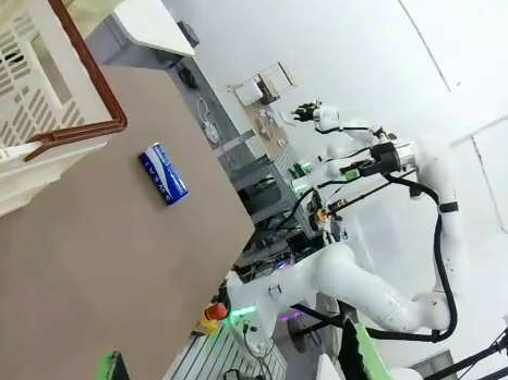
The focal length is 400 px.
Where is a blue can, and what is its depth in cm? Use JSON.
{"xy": [157, 164], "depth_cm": 82.3}
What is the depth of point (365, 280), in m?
1.015
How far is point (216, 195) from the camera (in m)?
1.117
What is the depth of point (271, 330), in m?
1.175
